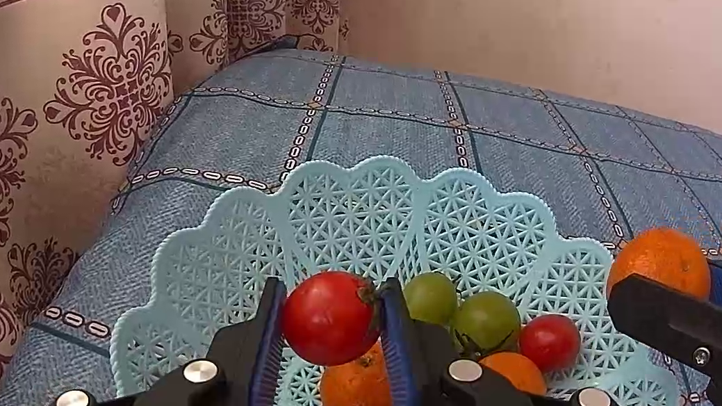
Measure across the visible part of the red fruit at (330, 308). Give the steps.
Actual span ≈ 2.5 cm
Opposite edges: (330, 270), (330, 365)
Span in the image = 365 - 270 = 95 px
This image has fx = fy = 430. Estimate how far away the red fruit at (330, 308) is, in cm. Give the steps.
Depth = focal length × actual span / span in the image = 430 × 2.5 / 95 = 11.3 cm
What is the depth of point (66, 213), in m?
0.33
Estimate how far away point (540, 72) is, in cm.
102.6
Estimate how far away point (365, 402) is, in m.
0.14
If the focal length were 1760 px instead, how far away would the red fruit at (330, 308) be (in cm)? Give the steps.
Depth = focal length × actual span / span in the image = 1760 × 2.5 / 95 = 46.3 cm
